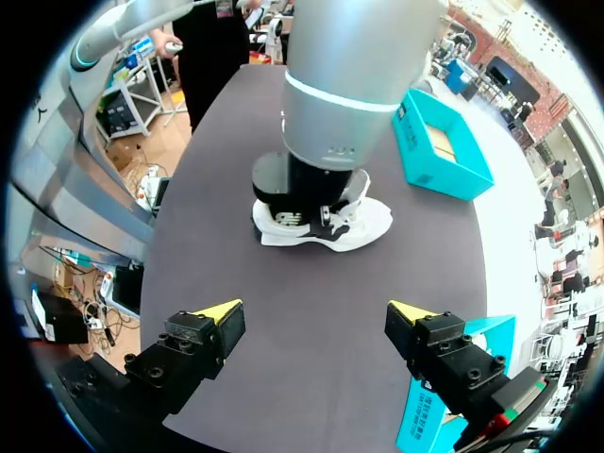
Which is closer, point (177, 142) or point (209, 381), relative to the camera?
point (209, 381)

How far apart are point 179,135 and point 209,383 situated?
1.850 metres

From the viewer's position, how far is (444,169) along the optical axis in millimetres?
432

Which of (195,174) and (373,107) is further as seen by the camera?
(195,174)

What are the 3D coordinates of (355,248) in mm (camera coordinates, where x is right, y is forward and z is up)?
(86, 429, -37)

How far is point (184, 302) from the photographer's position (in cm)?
32.6

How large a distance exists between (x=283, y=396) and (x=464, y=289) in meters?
0.550

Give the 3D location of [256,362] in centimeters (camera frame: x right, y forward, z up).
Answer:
(-11.7, 31.6, -25.7)

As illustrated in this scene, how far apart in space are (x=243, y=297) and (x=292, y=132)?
317 millimetres

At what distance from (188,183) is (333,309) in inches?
17.66

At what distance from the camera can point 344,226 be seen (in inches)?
13.95

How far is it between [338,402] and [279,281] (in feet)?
0.992

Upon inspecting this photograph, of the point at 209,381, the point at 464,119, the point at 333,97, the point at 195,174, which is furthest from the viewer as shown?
the point at 464,119

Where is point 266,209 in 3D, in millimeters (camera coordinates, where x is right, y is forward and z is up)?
(-84, 329, 39)

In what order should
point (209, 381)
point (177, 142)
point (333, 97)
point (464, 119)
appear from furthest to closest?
point (177, 142) > point (464, 119) > point (209, 381) > point (333, 97)

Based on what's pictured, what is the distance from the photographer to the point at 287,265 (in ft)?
1.288

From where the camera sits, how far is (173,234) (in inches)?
14.37

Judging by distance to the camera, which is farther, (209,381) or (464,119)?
(464,119)

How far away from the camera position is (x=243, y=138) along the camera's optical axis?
18.87 inches

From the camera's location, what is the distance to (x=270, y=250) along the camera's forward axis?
1.300 ft

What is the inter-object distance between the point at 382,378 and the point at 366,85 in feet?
1.644

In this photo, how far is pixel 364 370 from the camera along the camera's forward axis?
0.342 metres

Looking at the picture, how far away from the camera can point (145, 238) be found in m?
0.598
